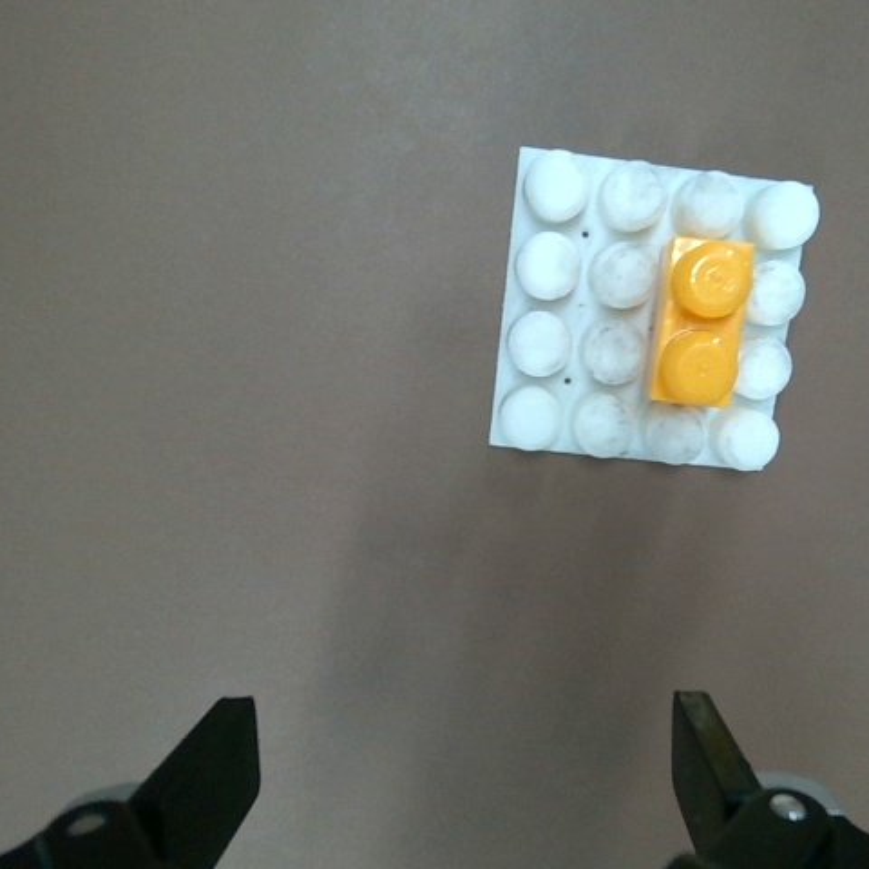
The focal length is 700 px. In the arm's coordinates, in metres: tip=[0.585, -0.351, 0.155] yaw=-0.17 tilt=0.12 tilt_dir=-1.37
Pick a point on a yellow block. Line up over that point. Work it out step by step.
Yellow block: pixel (710, 270)
Going straight down, the gripper lands at: (474, 506)
Offset right in the picture ≈ 0.088 m
Offset up in the picture ≈ 0.102 m
Picture right, in the arm's axes = (cos(yaw), sin(yaw)) = (cos(-0.17), sin(-0.17)) = (0.986, -0.169)
Picture up, in the arm's axes = (-sin(yaw), cos(yaw)) = (0.169, 0.986)
Move = offset right × picture right + offset up × picture up = 0.088 × (0.986, -0.169) + 0.102 × (0.169, 0.986) = (0.104, 0.086) m
Goal = tip + move = (0.585, -0.351) + (0.104, 0.086) = (0.689, -0.265) m
Distance to move = √(0.104² + 0.086²) = 0.135 m
Already lined up (within 0.02 m)? 0.135 ≥ 0.02, so no
